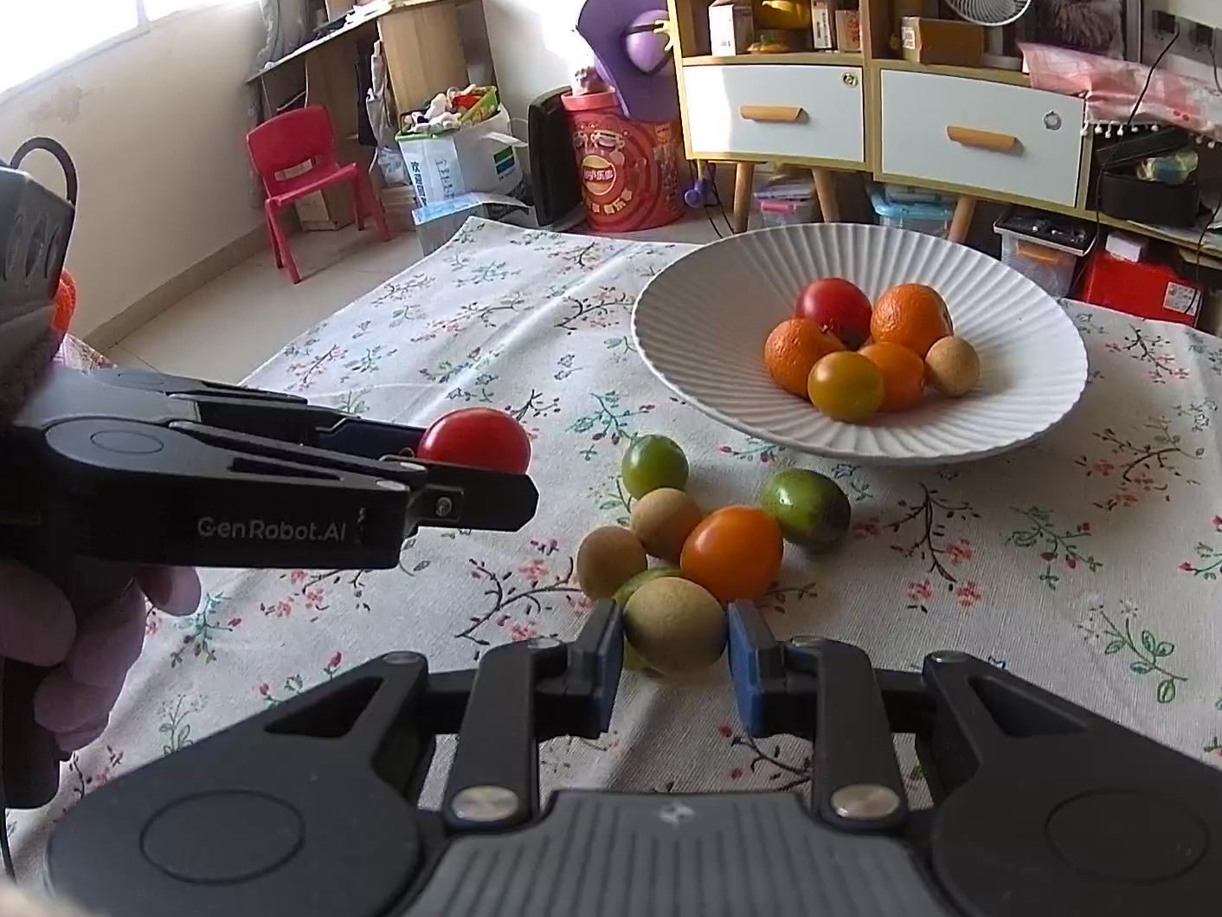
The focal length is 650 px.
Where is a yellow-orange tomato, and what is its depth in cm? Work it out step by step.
Pixel: (733, 552)
Edge pixels: (697, 525), (775, 580)
Size in the image = sqrt((775 - 697)^2 + (580 - 525)^2) = 95 px
Actual size ≈ 3.1 cm
Depth = focal length * actual size / size in the image = 650 * 3.1 / 95 = 21.2 cm
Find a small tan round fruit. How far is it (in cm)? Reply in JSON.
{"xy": [955, 368], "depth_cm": 25.3}
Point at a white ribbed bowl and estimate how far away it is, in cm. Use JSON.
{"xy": [704, 317], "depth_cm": 30.7}
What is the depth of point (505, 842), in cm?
4.9
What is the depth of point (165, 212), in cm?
165.6
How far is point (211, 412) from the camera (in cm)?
15.3
